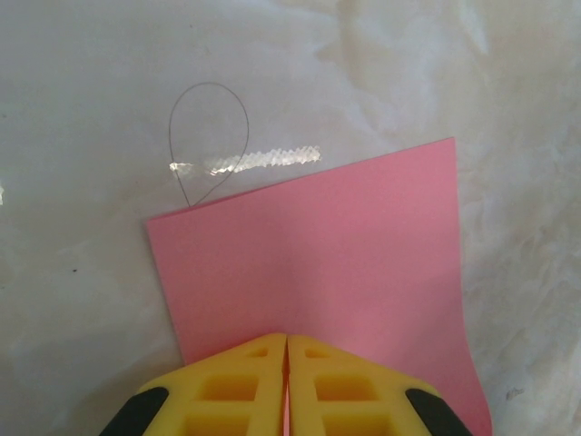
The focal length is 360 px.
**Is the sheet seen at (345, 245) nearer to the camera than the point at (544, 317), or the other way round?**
sheet seen at (345, 245)

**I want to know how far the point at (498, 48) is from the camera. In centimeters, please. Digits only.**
11.4

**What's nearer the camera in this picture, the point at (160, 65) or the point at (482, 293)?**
point at (160, 65)

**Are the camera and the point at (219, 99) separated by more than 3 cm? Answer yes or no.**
Yes.

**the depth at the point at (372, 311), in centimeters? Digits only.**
10.7

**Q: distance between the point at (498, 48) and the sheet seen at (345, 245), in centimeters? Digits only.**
8.3

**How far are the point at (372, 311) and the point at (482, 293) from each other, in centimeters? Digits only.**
5.4

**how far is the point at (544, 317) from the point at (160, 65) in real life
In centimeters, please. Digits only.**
18.2

